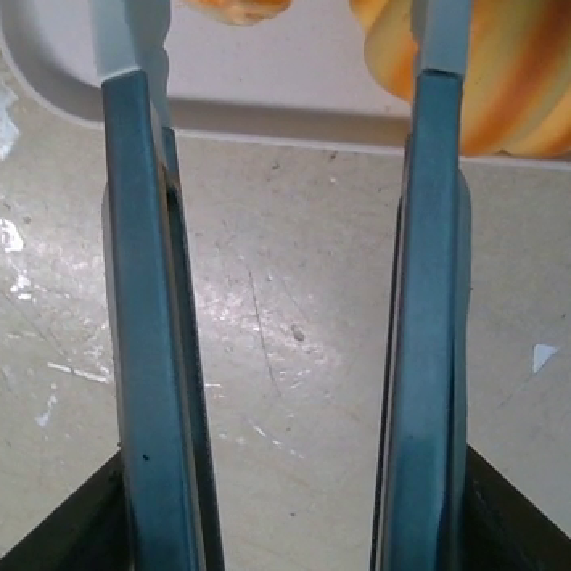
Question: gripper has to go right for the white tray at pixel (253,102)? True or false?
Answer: false

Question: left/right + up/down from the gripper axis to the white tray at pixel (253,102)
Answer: left by 1.4 centimetres; up by 2.0 centimetres

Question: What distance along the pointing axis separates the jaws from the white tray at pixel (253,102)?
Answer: 14.6 centimetres

